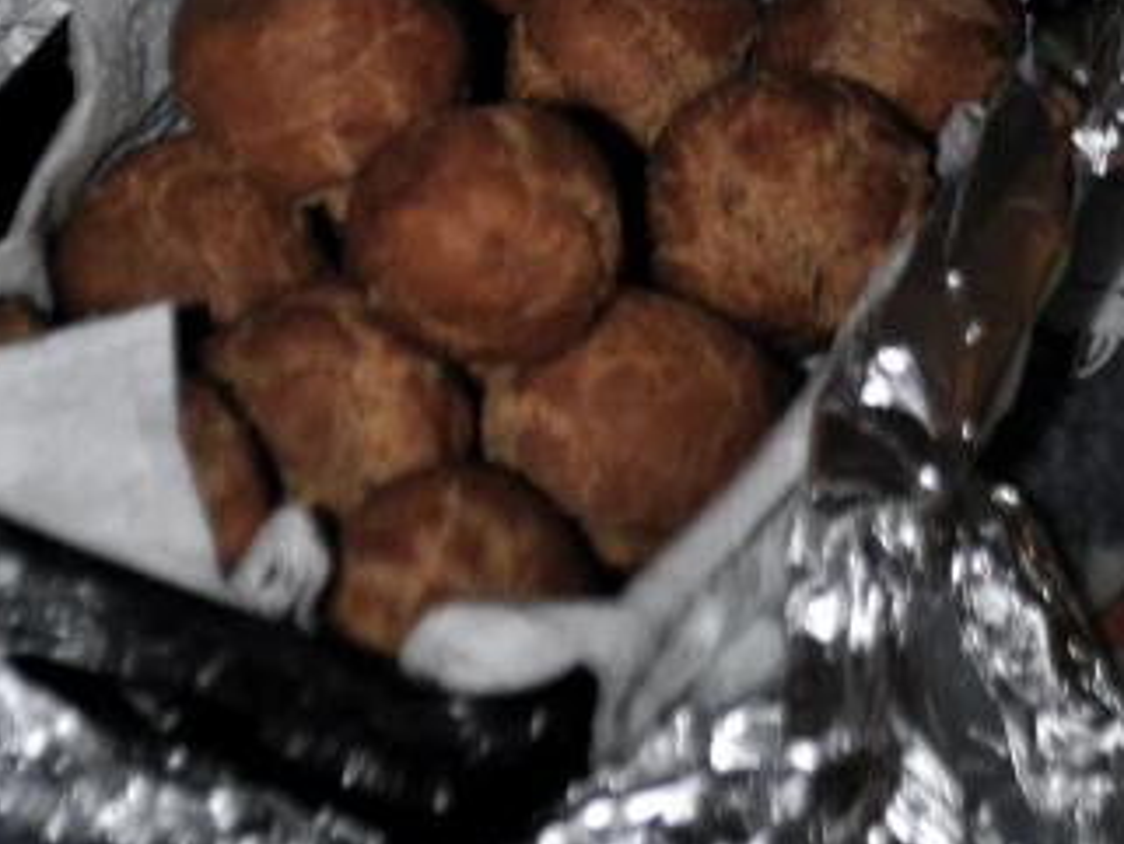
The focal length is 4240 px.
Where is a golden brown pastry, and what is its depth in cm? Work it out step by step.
Pixel: (635, 422)
Edge pixels: (498, 464), (772, 362)
Span in pixels = √((772 - 498)² + (464 - 362)²) = 292 px
True span ≈ 4.8 cm
Distance from the camera = focal length × true span / span in pixels = 4240 × 4.8 / 292 = 69.7 cm
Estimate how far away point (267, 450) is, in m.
0.701
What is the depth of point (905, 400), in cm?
66.9
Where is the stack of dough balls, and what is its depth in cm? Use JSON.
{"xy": [516, 208], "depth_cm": 70.2}
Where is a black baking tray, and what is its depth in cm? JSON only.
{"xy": [120, 607], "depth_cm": 64.9}
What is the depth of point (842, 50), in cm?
73.8
